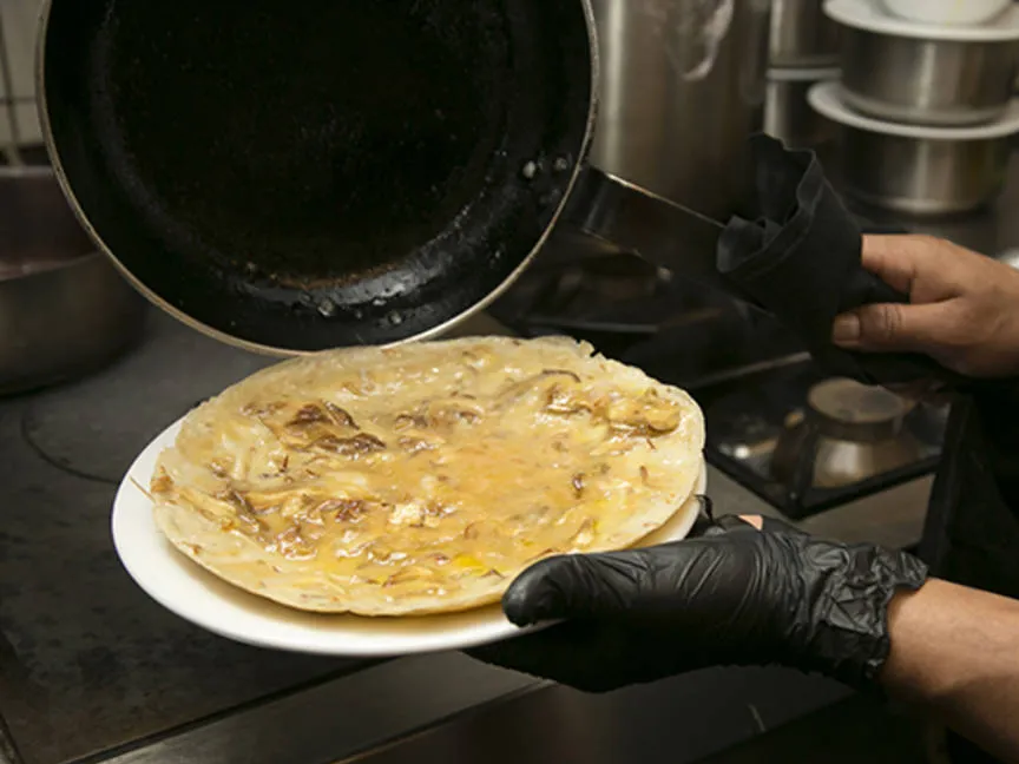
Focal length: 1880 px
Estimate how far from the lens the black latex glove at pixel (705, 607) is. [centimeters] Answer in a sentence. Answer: Along the camera's viewing axis, the black latex glove at pixel (705, 607) is 85.8 centimeters out.
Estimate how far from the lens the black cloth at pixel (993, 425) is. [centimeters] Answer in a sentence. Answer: Along the camera's viewing axis, the black cloth at pixel (993, 425) is 107.6 centimeters out.
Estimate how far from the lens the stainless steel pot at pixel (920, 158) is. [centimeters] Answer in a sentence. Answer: Along the camera's viewing axis, the stainless steel pot at pixel (920, 158) is 143.2 centimeters out.
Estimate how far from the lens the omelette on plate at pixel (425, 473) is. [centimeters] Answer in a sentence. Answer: Along the camera's viewing axis, the omelette on plate at pixel (425, 473) is 93.4 centimeters out.
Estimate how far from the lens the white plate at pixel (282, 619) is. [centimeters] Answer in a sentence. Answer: Along the camera's viewing axis, the white plate at pixel (282, 619) is 82.0 centimeters out.
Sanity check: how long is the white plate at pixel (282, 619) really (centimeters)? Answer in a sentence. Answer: The true length of the white plate at pixel (282, 619), not its pixel size, is 24.5 centimeters.
